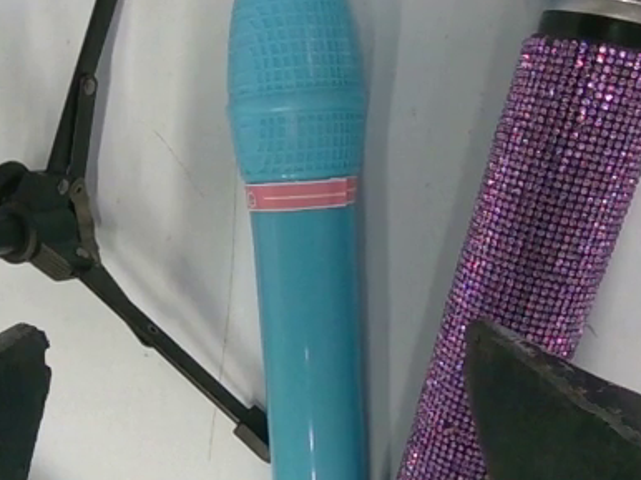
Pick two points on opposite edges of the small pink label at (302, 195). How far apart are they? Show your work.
Actual span ≈ 3.4 cm
Opposite edges: (248, 200), (356, 191)
Span in the image = √((356 - 248)² + (200 - 191)²) = 108 px
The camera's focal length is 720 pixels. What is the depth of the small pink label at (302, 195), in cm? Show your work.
Depth = focal length × actual span / span in the image = 720 × 3.4 / 108 = 22.7 cm
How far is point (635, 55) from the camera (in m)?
0.179
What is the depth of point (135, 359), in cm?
30.2
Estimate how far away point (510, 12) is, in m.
0.227
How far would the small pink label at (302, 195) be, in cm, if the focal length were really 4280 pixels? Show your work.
Depth = focal length × actual span / span in the image = 4280 × 3.4 / 108 = 134.7 cm
